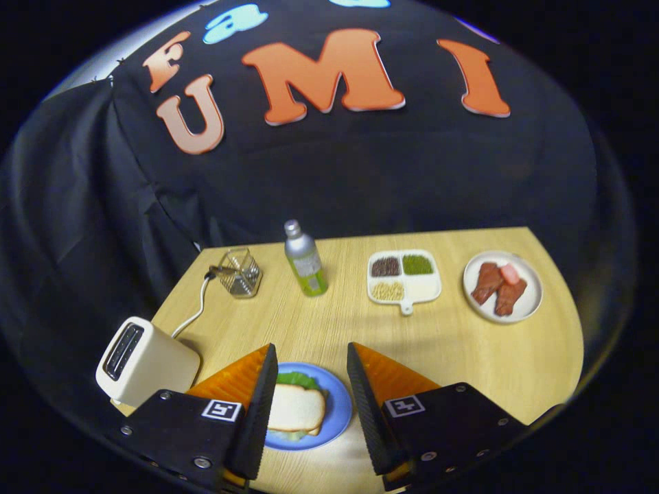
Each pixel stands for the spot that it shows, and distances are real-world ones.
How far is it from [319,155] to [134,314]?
1043 millimetres

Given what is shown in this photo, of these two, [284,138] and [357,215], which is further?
[357,215]

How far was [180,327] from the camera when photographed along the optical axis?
18.31 inches

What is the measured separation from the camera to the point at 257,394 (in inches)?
2.95

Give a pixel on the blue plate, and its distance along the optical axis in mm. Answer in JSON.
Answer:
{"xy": [338, 412], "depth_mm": 253}

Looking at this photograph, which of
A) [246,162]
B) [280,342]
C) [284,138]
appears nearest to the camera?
[280,342]

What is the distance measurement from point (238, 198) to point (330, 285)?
50.3 centimetres

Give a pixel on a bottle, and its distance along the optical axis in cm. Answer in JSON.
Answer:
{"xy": [305, 259], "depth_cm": 42.6}

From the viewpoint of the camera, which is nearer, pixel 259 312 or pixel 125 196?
pixel 259 312

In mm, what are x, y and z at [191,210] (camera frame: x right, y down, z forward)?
(-629, -203, 889)

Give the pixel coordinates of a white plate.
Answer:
(533, 301)

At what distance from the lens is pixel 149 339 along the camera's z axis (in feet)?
0.857

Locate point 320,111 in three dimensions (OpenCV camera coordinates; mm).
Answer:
(-12, -386, 463)

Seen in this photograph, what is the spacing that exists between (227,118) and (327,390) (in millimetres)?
787

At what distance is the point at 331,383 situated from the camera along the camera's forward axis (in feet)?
0.966

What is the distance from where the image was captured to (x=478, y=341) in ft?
1.022

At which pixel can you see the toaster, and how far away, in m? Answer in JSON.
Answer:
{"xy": [144, 361], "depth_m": 0.230}

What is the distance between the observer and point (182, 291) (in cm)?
61.1

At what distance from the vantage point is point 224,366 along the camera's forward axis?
366 millimetres

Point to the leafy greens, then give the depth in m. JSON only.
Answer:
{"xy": [297, 379], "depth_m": 0.313}

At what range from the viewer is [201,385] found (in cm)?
7.4

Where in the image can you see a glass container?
(240, 272)

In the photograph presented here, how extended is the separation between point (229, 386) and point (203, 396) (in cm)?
1.5
